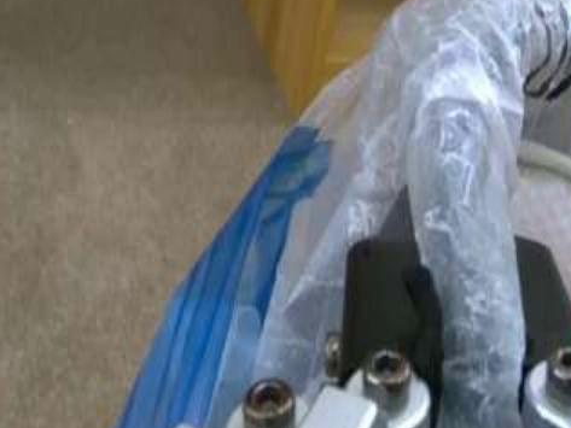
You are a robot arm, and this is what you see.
**Question:** i need the depth for the white slipper @ x=563, y=222
Round it. Spell it out.
**Answer:** fifteen centimetres

**Question:** how far behind the point at x=395, y=306, depth-wise, is the point at x=537, y=27? Round it. Spell it out.
**Answer:** five centimetres

**Question:** So how far away from us is the point at x=488, y=121 in this picture? Round it. Spell it out.
**Answer:** eleven centimetres

**Question:** Which is more close to camera, the point at x=345, y=37 or the point at x=557, y=10?
**Answer:** the point at x=557, y=10

